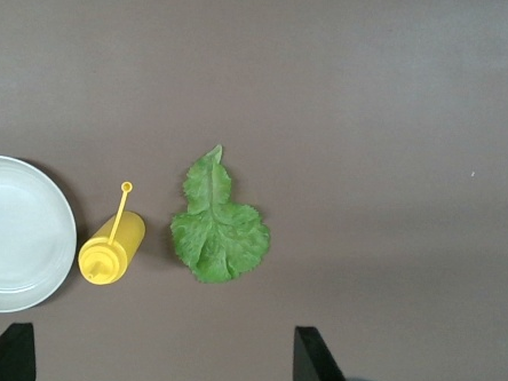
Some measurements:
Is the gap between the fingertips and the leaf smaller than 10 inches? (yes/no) No.
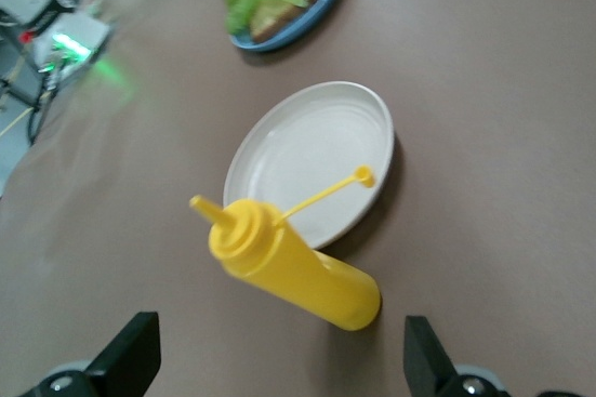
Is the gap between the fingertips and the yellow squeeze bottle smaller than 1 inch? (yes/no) No.
